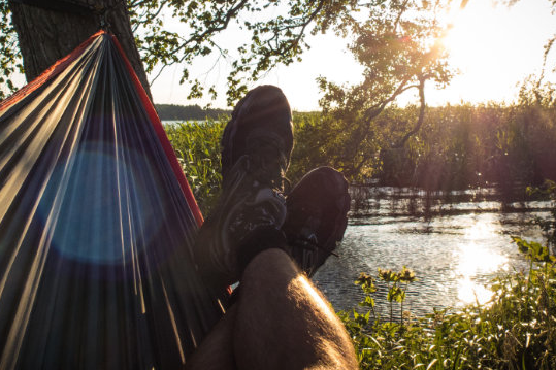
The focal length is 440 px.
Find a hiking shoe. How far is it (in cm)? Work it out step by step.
Position in the image: (247, 185)
Edges: (216, 290), (275, 88)
Apparent size = √((275 − 216)² + (290 − 88)²) = 210 px
Real size ≈ 27.0 cm
Depth = focal length × real size / apparent size = 440 × 27.0 / 210 = 56.6 cm
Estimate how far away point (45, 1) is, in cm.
55.3
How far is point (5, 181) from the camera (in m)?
0.371
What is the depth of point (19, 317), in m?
0.325
